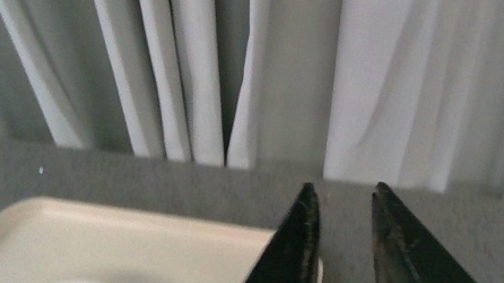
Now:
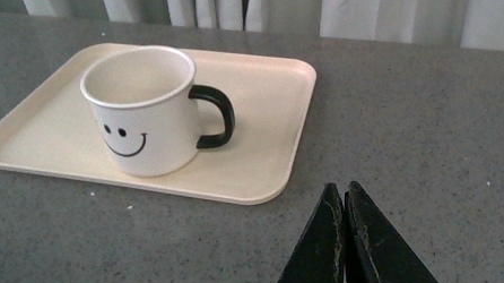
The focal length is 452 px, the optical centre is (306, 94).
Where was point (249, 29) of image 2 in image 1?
[232, 165]
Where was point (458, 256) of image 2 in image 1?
out of view
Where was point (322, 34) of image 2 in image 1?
[328, 176]
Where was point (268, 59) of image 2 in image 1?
[256, 230]
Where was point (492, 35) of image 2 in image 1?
out of view
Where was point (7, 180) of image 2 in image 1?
out of view
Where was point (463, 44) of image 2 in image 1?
out of view
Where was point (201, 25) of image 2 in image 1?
[171, 158]
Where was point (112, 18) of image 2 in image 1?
[57, 144]
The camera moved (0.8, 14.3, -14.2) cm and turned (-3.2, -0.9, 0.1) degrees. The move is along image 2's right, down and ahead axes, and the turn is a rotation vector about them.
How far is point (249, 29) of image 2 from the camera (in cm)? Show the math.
Match in image 1: (232, 165)
Lens distortion: small
Corrected for the turn = (232, 165) rotated by (3.2, 0.9, -0.1) degrees = (240, 139)
Disparity in y = 139 - 29 = 110 px
Pixels from centre = 139 - 94 = 45 px
Depth = (focal length · move down - pixels from centre · move ahead) / disparity = (452 · 14.3 - 45 · (-14.2)) / 110 = (6463.6 - (-639)) / 110 = 7102.6 / 110 = 64.6 cm
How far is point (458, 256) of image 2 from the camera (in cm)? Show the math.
Match in image 1: out of view, so can't triangulate
Depth ≈ 34.1 cm
